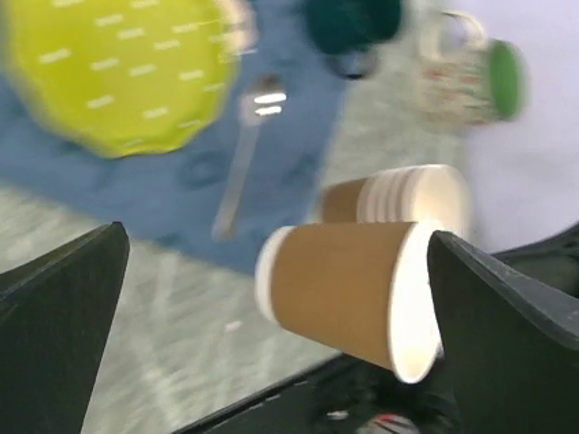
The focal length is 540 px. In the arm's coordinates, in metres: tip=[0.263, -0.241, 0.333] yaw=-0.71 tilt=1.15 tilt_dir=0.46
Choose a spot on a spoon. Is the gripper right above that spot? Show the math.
Spoon: pixel (263, 100)
Going straight down, the gripper lands at: (0, 234)
Error right in the image ≈ 0.222 m
Error up in the image ≈ 0.136 m
Image right, in the arm's axes = (cos(yaw), sin(yaw)) = (cos(-0.71), sin(-0.71)) = (0.758, -0.652)
Image up, in the arm's axes = (-sin(yaw), cos(yaw)) = (0.652, 0.758)
Move = error right × image right + error up × image up = 0.222 × (0.758, -0.652) + 0.136 × (0.652, 0.758) = (0.257, -0.042) m
Goal = tip + move = (0.263, -0.241) + (0.257, -0.042) = (0.520, -0.283) m
Distance to move = √(0.257² + (-0.042)²) = 0.260 m
Lined up (within 0.02 m)? 0.260 ≥ 0.02, so no
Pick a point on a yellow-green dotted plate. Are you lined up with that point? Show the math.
Yellow-green dotted plate: pixel (117, 59)
Going straight down, the gripper lands at: (0, 234)
Error right in the image ≈ 0.074 m
Error up in the image ≈ 0.145 m
Image right, in the arm's axes = (cos(yaw), sin(yaw)) = (cos(-0.71), sin(-0.71)) = (0.758, -0.652)
Image up, in the arm's axes = (-sin(yaw), cos(yaw)) = (0.652, 0.758)
Move = error right × image right + error up × image up = 0.074 × (0.758, -0.652) + 0.145 × (0.652, 0.758) = (0.151, 0.062) m
Goal = tip + move = (0.263, -0.241) + (0.151, 0.062) = (0.414, -0.179) m
Distance to move = √(0.151² + 0.062²) = 0.163 m
Lined up (within 0.02 m)? 0.163 ≥ 0.02, so no
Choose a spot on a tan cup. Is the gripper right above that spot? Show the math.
Tan cup: pixel (345, 285)
Going straight down, the gripper lands at: (0, 234)
Error right in the image ≈ 0.104 m
Error up in the image ≈ -0.023 m
Image right, in the arm's axes = (cos(yaw), sin(yaw)) = (cos(-0.71), sin(-0.71)) = (0.758, -0.652)
Image up, in the arm's axes = (-sin(yaw), cos(yaw)) = (0.652, 0.758)
Move = error right × image right + error up × image up = 0.104 × (0.758, -0.652) + (-0.023) × (0.652, 0.758) = (0.064, -0.085) m
Goal = tip + move = (0.263, -0.241) + (0.064, -0.085) = (0.327, -0.326) m
Distance to move = √(0.064² + (-0.085)²) = 0.106 m
Lined up (within 0.02 m)? 0.106 ≥ 0.02, so no
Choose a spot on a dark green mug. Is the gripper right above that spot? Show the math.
Dark green mug: pixel (355, 22)
Going straight down, the gripper lands at: (0, 234)
Error right in the image ≈ 0.284 m
Error up in the image ≈ 0.215 m
Image right, in the arm's axes = (cos(yaw), sin(yaw)) = (cos(-0.71), sin(-0.71)) = (0.758, -0.652)
Image up, in the arm's axes = (-sin(yaw), cos(yaw)) = (0.652, 0.758)
Move = error right × image right + error up × image up = 0.284 × (0.758, -0.652) + 0.215 × (0.652, 0.758) = (0.355, -0.022) m
Goal = tip + move = (0.263, -0.241) + (0.355, -0.022) = (0.618, -0.263) m
Distance to move = √(0.355² + (-0.022)²) = 0.356 m
Lined up (within 0.02 m)? 0.356 ≥ 0.02, so no
